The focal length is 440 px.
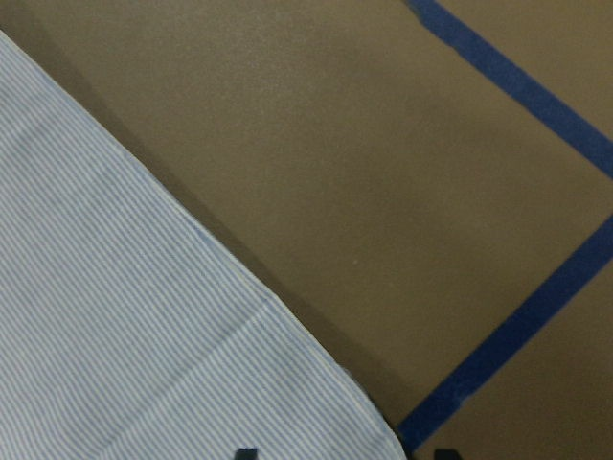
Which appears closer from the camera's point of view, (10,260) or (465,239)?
(465,239)

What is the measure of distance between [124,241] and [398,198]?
111 millimetres

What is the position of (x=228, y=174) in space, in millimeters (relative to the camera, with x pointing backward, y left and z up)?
(-177, 32, 21)

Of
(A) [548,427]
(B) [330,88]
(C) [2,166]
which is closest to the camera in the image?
(A) [548,427]

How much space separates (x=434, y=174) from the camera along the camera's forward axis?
6.34 inches

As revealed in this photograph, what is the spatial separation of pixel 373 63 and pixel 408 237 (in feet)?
0.223

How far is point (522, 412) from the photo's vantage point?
14.8 cm

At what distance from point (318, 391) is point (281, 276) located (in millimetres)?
43

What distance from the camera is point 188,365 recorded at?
0.169 meters

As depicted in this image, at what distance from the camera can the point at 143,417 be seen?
170mm

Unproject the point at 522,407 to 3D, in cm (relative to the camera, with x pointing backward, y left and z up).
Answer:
(-14.8, -7.2, -6.0)

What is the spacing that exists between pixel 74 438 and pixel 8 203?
0.103 meters

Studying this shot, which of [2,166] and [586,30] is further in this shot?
[2,166]

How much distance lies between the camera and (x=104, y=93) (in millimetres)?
192

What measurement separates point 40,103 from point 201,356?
132 millimetres

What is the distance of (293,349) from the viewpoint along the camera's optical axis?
161mm

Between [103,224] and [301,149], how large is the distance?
3.43 inches

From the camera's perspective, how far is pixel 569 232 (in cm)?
15.1

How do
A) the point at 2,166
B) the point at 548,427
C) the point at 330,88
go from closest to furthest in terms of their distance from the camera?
the point at 548,427, the point at 330,88, the point at 2,166

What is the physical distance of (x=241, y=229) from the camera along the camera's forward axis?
0.173 meters

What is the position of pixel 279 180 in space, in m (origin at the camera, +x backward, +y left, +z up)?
(-0.172, 0.011, 0.019)

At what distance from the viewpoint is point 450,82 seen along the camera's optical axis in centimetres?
16.4

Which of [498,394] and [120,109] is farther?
[120,109]
